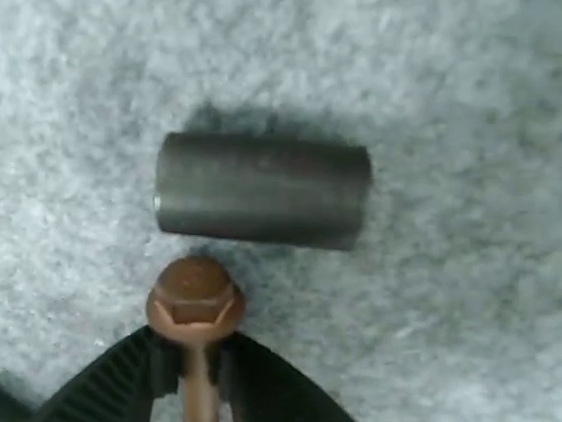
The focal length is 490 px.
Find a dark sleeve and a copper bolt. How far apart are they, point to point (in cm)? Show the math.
Dark sleeve: pixel (263, 191), depth ≈ 8.6 cm
Copper bolt: pixel (195, 296), depth ≈ 10.1 cm
Gap across the image ≈ 2.3 cm
Depth gap = 10.1 - 8.6 = 1.5 cm
Straight-line distance = √(gap across the image² + depth gap²) = √(2.3² + 1.5²) = 2.7 cm
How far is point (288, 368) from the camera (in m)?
0.106
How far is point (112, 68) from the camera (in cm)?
9.0
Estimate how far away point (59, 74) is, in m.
0.092
